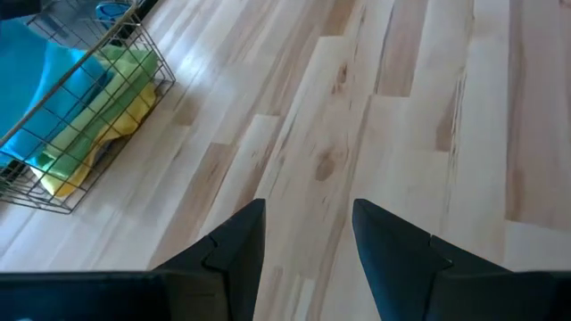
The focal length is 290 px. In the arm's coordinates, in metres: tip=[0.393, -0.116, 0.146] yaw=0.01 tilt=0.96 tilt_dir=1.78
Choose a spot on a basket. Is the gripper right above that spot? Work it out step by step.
Basket: at (89, 116)
Spot straight below the gripper: (353, 287)
Offset right in the picture ≈ -0.291 m
Offset up in the picture ≈ 0.200 m
Picture right, in the arm's axes = (cos(yaw), sin(yaw)) = (cos(0.01), sin(0.01)) = (1.000, 0.010)
Picture up, in the arm's axes = (-sin(yaw), cos(yaw)) = (-0.010, 1.000)
Move = offset right × picture right + offset up × picture up = -0.291 × (1.000, 0.010) + 0.200 × (-0.010, 1.000) = (-0.293, 0.197) m
Goal = tip + move = (0.393, -0.116) + (-0.293, 0.197) = (0.100, 0.081) m
Distance to move = √((-0.293)² + 0.197²) = 0.353 m
Lined up (within 0.02 m)? 0.353 ≥ 0.02, so no
